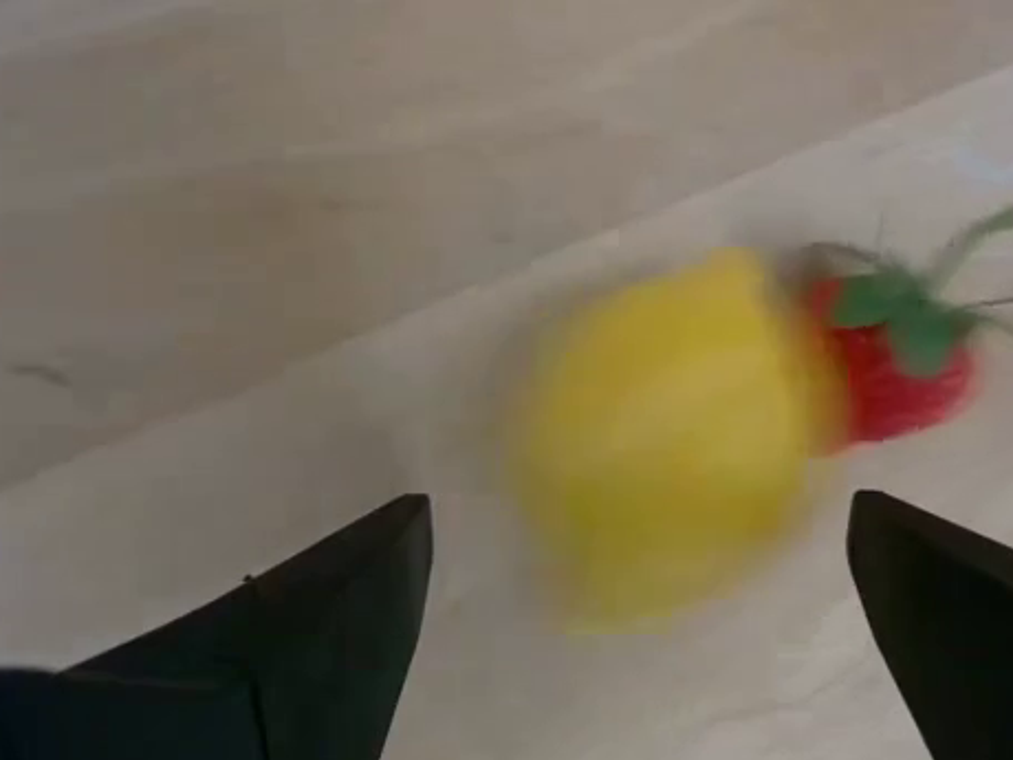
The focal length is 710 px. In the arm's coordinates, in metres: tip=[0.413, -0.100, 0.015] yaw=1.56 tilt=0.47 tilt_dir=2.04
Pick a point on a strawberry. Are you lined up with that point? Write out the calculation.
Strawberry: pixel (897, 331)
Spot straight below the gripper: (552, 470)
Offset right in the picture ≈ 0.056 m
Offset up in the picture ≈ 0.029 m
Picture right, in the arm's axes = (cos(yaw), sin(yaw)) = (cos(1.56), sin(1.56)) = (0.011, 1.000)
Picture up, in the arm's axes = (-sin(yaw), cos(yaw)) = (-1.000, 0.011)
Move = offset right × picture right + offset up × picture up = 0.056 × (0.011, 1.000) + 0.029 × (-1.000, 0.011) = (-0.028, 0.056) m
New position = tip + move = (0.413, -0.100) + (-0.028, 0.056) = (0.385, -0.044) m
Distance to move = √((-0.028)² + 0.056²) = 0.063 m
Lined up (within 0.02 m)? 0.063 ≥ 0.02, so no
